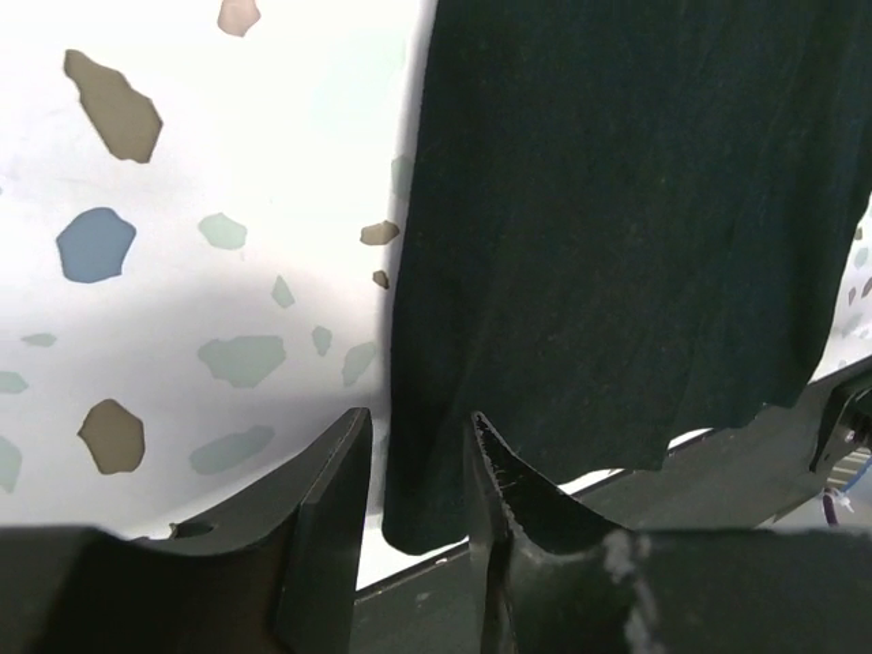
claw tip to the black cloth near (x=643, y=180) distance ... 3.9 inches
